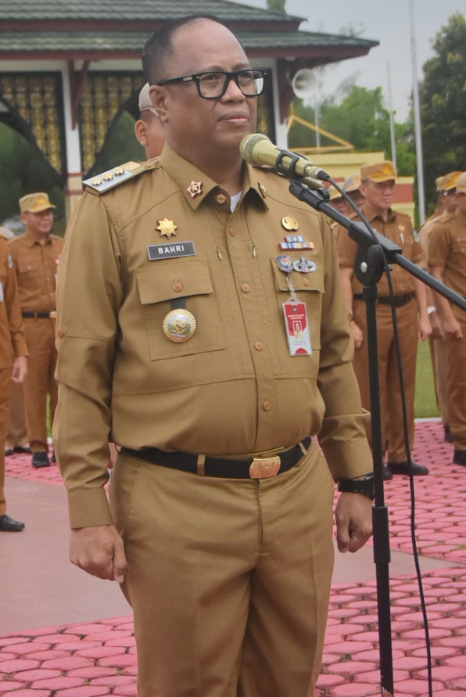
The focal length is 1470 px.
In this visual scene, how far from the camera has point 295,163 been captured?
2864 millimetres

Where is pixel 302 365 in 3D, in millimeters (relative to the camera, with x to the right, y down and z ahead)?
(150, 38, 3194)

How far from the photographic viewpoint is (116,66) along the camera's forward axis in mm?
29112

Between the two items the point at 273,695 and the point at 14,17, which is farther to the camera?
the point at 14,17

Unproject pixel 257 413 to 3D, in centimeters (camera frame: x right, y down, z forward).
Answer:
(5, 14, 308)

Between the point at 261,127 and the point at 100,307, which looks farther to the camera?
the point at 261,127

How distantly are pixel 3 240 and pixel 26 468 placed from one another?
3138 millimetres

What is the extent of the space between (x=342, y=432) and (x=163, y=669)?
0.73m

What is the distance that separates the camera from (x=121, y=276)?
3137 millimetres

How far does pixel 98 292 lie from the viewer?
3101mm

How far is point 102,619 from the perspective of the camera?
6.45 meters

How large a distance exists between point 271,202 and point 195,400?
0.54 m

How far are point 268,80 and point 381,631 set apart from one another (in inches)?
1070

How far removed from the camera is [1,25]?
2738 centimetres

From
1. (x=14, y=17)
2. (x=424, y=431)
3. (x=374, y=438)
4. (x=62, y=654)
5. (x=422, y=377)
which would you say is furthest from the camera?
(x=14, y=17)

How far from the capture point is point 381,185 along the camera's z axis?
9.68 metres

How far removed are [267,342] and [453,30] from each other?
5350cm

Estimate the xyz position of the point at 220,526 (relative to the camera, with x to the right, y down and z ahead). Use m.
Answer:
(-0.03, 0.37, 3.03)

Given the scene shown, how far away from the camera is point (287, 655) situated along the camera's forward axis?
3.16 meters

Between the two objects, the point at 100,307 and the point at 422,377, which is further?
the point at 422,377

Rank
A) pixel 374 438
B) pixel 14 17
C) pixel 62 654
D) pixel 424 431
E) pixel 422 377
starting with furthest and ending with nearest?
pixel 14 17, pixel 422 377, pixel 424 431, pixel 62 654, pixel 374 438

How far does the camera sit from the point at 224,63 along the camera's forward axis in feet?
10.2

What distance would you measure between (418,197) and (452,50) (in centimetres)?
1615
